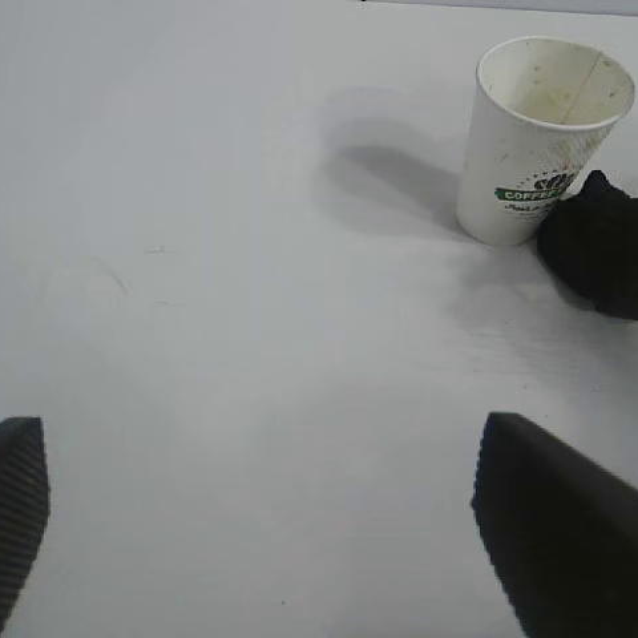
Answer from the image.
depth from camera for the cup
45 centimeters

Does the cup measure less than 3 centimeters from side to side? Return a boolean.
false

